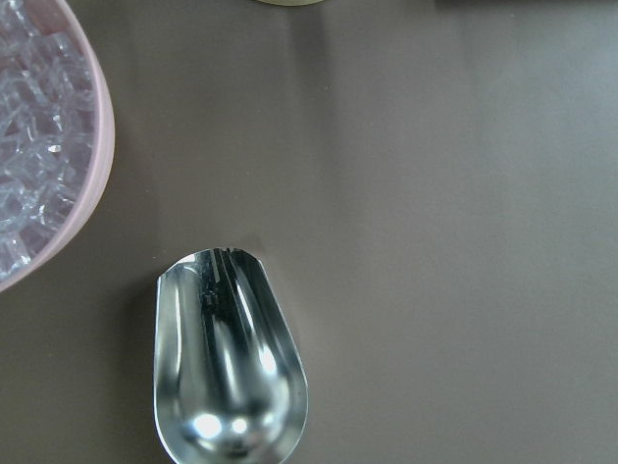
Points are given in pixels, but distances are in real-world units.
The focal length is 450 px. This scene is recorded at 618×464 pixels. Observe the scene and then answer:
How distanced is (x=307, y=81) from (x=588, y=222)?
233 millimetres

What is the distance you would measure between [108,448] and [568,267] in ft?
1.181

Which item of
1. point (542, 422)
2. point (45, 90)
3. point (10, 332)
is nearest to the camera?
point (45, 90)

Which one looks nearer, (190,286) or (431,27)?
(190,286)

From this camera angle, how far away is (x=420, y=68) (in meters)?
0.330

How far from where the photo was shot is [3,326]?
31.8 centimetres

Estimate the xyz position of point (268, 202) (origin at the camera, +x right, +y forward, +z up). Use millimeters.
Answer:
(-29, 326, 21)

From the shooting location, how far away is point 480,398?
0.336 m

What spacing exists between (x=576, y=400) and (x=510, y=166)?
0.601 ft

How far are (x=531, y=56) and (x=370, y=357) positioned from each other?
0.826 ft

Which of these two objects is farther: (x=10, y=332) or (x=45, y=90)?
(x=10, y=332)

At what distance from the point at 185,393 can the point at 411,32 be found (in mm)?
295

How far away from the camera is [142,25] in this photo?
319 mm

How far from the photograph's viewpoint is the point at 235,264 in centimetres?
31.3

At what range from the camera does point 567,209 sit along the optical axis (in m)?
0.337

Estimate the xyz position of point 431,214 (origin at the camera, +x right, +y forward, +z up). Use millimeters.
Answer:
(89, 332, 13)

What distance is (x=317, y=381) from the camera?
0.330m

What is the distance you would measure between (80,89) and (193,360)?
17.8 cm

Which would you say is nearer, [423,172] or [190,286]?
[190,286]

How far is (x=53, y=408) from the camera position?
1.050 feet

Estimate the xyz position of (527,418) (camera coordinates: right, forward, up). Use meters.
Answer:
(0.163, 0.338, -0.139)

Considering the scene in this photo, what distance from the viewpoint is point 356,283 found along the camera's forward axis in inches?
13.00

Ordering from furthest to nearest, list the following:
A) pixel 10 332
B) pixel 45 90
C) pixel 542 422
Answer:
pixel 542 422 → pixel 10 332 → pixel 45 90
